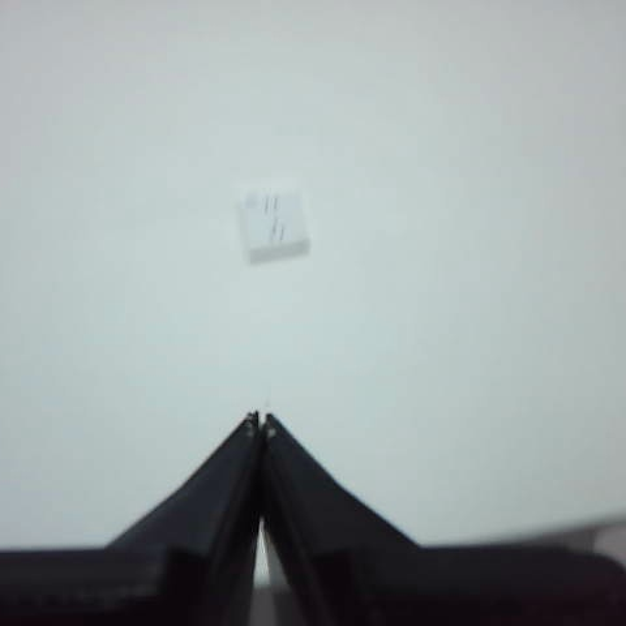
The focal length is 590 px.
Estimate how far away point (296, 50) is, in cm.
81.5
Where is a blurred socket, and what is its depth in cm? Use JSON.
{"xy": [273, 221], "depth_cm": 82.3}
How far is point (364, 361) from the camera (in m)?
0.836
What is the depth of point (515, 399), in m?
0.852
